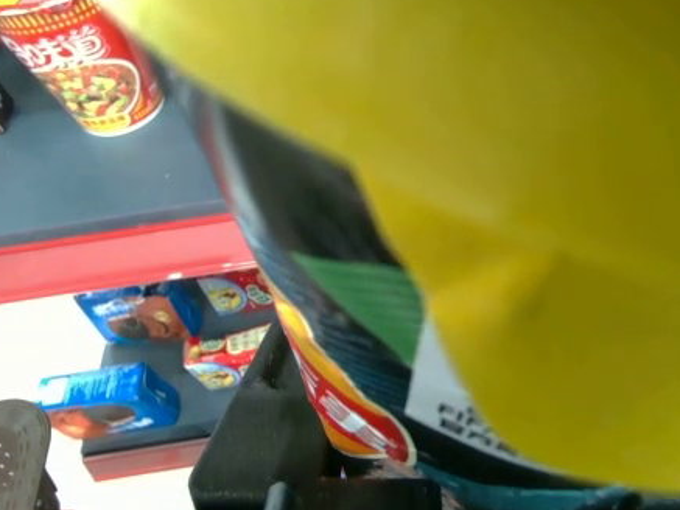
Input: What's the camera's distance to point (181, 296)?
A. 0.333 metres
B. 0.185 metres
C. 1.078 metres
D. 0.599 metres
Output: D
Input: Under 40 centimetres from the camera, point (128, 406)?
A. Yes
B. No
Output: B
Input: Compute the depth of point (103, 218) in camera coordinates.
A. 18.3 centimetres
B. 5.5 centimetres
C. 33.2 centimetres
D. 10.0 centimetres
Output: C
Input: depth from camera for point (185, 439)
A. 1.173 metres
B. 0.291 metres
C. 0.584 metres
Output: C
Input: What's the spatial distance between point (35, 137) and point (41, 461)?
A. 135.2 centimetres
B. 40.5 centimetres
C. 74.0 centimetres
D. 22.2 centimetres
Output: D
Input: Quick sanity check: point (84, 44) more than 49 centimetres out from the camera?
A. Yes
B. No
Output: B
